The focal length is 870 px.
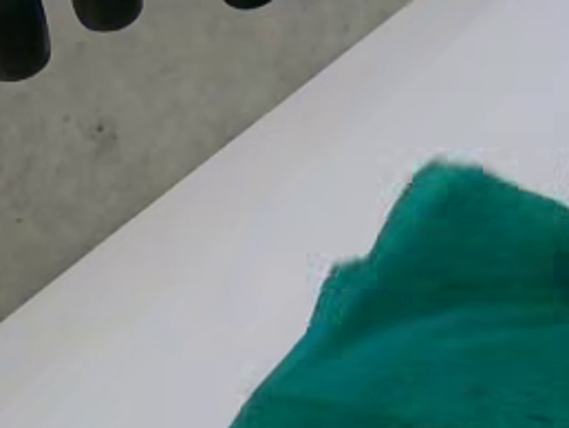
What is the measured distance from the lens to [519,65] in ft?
1.943

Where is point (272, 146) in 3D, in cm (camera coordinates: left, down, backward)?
(1.0, -5.3, -72.2)

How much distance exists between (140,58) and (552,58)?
35.2cm

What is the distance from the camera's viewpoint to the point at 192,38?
79.0 cm

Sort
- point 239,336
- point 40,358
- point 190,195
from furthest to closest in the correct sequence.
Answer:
point 190,195 → point 40,358 → point 239,336

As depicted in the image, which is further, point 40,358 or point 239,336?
point 40,358

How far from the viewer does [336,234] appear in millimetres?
489

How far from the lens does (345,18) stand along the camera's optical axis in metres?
0.891

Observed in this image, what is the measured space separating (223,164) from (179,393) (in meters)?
0.363

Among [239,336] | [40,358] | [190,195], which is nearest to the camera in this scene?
[239,336]

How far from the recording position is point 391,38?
0.844 m

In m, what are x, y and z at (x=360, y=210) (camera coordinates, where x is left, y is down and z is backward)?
(-0.044, -0.001, -0.504)

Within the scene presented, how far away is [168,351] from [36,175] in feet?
0.979

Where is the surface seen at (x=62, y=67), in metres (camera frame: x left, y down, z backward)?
(0.179, -0.117, -0.720)

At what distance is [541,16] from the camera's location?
2.165 ft

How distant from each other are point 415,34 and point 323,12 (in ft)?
0.358

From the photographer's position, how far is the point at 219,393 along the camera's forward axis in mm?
394

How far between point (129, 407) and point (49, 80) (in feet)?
1.206

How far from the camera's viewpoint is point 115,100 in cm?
74.7

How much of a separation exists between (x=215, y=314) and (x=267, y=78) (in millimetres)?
405

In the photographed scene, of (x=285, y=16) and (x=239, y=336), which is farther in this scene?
(x=285, y=16)

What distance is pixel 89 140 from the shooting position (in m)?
0.732
